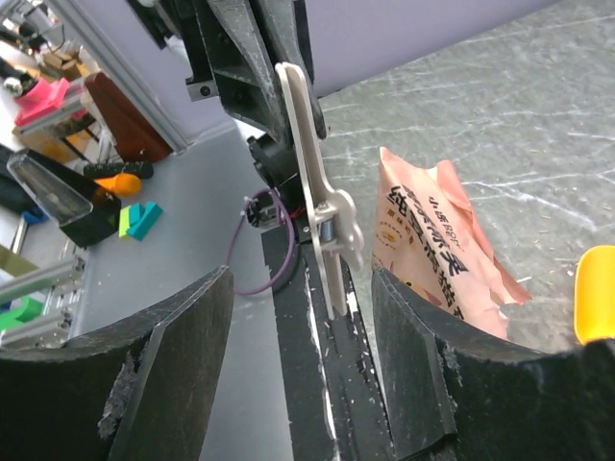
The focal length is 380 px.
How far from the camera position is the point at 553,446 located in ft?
0.14

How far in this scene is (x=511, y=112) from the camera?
605 mm

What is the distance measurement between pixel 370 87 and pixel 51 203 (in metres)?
0.65

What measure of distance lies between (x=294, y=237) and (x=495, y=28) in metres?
0.58

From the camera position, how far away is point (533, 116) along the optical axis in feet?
1.93

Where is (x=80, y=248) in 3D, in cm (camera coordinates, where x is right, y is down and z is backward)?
(-47.6, 4.0, -76.0)

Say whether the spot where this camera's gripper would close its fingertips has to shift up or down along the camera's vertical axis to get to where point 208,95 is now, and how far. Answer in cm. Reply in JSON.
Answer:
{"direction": "up", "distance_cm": 9.9}

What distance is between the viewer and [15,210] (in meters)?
2.38

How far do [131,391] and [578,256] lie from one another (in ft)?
1.71

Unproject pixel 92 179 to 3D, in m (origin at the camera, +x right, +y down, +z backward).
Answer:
(-0.495, -0.111, -0.835)

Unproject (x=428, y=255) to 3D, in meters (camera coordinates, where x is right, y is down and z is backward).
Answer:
(0.103, 0.025, -0.342)

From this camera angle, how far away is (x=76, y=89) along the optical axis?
1.18m

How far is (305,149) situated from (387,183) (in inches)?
8.61

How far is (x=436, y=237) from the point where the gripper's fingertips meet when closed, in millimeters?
206

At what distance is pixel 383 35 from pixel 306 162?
70.6 cm

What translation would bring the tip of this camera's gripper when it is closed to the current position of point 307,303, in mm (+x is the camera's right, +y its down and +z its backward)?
(-5, 88, -384)

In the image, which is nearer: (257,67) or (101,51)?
(257,67)

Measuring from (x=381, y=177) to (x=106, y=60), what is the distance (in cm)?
58.1

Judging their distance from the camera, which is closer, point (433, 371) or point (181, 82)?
point (433, 371)

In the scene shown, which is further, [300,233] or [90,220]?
[90,220]

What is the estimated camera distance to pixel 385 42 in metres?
0.76

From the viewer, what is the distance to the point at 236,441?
0.46 m

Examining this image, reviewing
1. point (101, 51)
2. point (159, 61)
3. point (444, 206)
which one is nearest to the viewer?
point (444, 206)

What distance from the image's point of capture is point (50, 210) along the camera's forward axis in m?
0.70

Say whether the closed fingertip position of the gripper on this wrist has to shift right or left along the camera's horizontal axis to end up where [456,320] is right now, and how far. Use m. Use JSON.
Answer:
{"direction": "right", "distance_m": 0.040}

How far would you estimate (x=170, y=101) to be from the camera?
77.5 cm

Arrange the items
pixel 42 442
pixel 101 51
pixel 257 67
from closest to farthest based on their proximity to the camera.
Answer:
pixel 42 442
pixel 257 67
pixel 101 51
